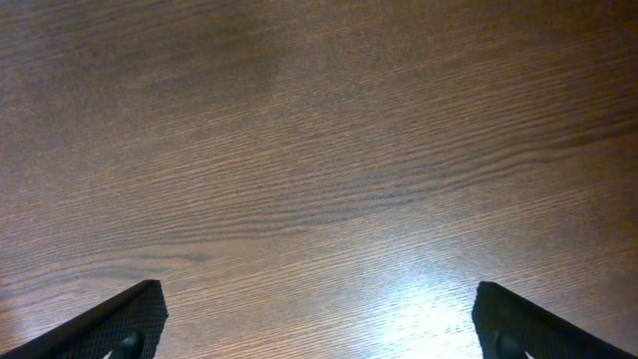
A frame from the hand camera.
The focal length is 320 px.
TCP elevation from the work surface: 6 inches
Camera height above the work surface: 9 inches
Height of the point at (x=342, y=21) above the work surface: 0 inches
